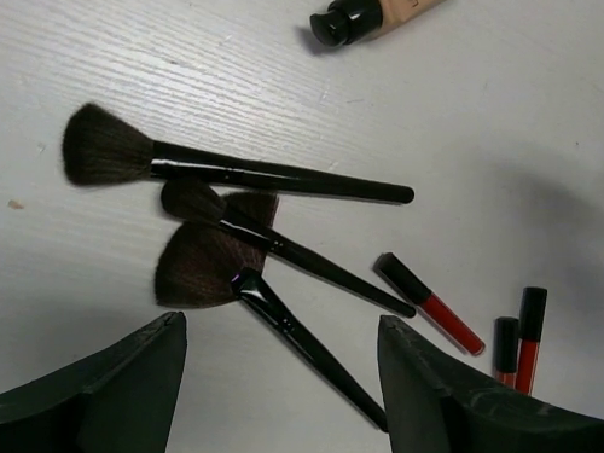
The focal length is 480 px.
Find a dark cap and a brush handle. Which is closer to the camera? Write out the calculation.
Dark cap: pixel (355, 13), depth: about 23.3 cm
Brush handle: pixel (250, 288), depth: about 25.7 cm
Depths: 23.3 < 25.7
Closer: dark cap
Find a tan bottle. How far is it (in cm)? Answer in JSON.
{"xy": [379, 4], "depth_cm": 23.4}
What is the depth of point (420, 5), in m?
0.24
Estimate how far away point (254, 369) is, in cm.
27.6
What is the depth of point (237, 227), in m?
0.25
